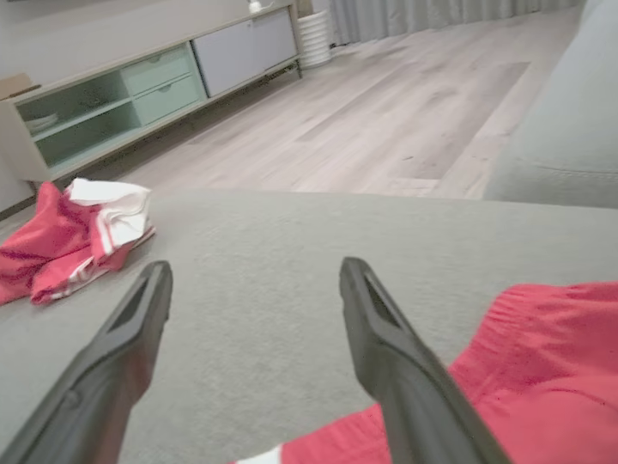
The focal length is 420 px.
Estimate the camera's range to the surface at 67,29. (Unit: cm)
194.4 cm

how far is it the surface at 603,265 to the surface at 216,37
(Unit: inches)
95.3 in

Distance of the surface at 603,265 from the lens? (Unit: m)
0.261 m

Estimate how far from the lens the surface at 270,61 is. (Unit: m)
2.732 m

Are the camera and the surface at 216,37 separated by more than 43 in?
Yes

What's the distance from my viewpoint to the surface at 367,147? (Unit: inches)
62.3 in

